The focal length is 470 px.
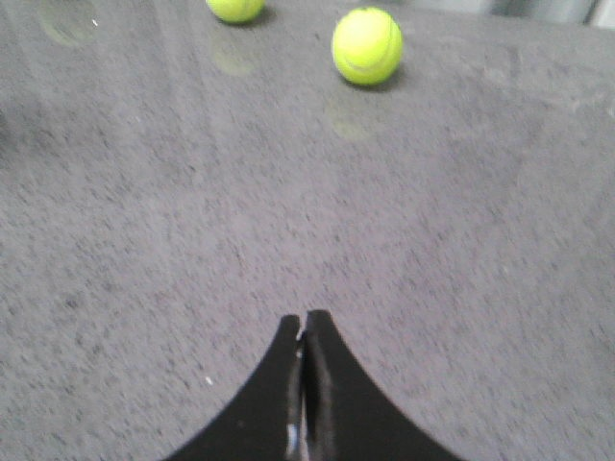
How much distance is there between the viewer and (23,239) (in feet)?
1.000

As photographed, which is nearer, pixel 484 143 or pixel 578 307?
pixel 578 307

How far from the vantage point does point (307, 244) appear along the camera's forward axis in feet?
1.054

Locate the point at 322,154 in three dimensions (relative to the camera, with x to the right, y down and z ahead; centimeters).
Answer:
(1.5, -5.4, 39.1)

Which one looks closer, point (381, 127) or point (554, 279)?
point (554, 279)

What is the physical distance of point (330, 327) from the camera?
4.19 inches

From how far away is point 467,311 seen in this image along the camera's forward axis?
29.4 centimetres

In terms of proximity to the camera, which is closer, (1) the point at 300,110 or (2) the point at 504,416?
(2) the point at 504,416

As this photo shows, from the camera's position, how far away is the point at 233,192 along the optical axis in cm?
35.1

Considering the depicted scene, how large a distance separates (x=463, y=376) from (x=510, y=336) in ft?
0.144

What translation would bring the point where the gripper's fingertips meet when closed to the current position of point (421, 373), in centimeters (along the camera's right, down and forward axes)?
(6.2, 5.3, 14.6)

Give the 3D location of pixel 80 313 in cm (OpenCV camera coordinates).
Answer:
(-12.7, 5.4, 27.1)

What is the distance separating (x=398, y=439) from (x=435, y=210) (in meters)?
0.304

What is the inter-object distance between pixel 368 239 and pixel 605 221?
0.619ft

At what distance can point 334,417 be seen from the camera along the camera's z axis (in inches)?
2.83

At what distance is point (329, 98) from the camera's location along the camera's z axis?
0.452 metres

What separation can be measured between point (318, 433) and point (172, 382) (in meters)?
0.182

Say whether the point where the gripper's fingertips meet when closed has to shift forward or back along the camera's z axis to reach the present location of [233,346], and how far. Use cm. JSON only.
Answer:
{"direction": "forward", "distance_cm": 14.8}

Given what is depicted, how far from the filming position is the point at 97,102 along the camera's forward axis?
41.5 cm

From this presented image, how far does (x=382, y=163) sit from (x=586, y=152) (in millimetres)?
191

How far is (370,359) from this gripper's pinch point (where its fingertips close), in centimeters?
16.0

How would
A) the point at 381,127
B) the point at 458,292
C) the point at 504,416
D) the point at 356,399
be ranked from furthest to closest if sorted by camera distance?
the point at 381,127
the point at 458,292
the point at 504,416
the point at 356,399

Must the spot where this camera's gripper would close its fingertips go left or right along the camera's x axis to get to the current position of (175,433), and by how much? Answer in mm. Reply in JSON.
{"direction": "left", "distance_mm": 65}

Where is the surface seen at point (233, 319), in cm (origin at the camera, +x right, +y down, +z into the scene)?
(-4.1, 5.8, 27.7)

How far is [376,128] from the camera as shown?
42.4cm

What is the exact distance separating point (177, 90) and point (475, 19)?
402 mm

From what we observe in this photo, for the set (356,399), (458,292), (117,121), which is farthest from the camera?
(117,121)
